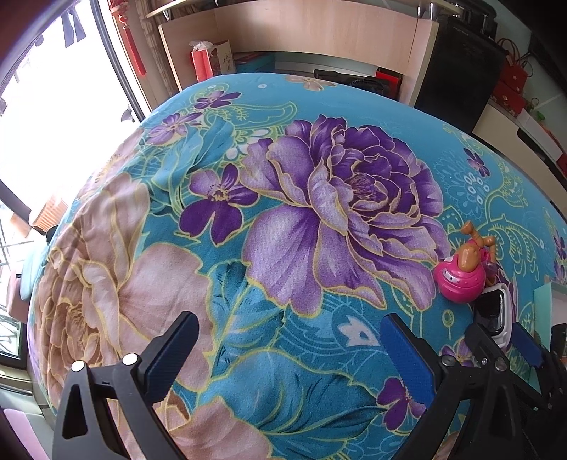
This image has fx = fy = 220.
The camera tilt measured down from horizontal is 61°.
